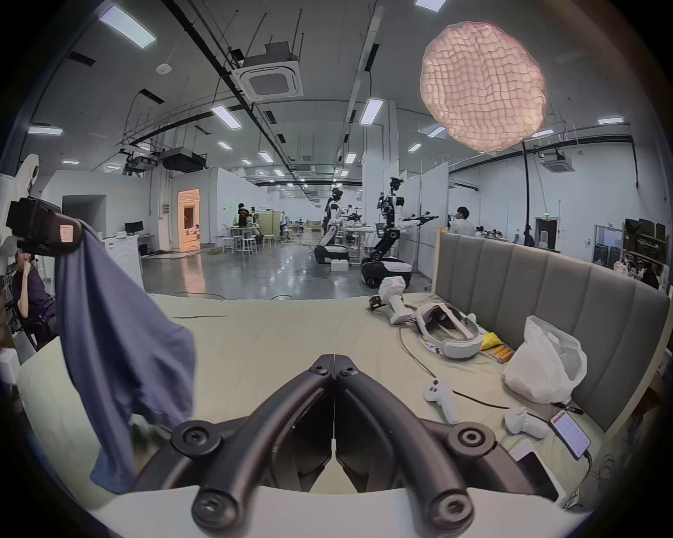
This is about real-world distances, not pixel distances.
### Can you estimate how far the spot at pixel (463, 404) is from the spot at pixel (360, 269)? A rough figure will do.
The estimated distance from the spot at pixel (463, 404) to the spot at pixel (360, 269) is 11 feet.

### What's the range from the camera to the spot at pixel (463, 404)? A rough figure will do.
The spot at pixel (463, 404) sits 1 foot from the camera.

### What's the range from the camera to the spot at pixel (269, 263)? A rough figure will do.
The picture puts the spot at pixel (269, 263) at a depth of 13 feet.

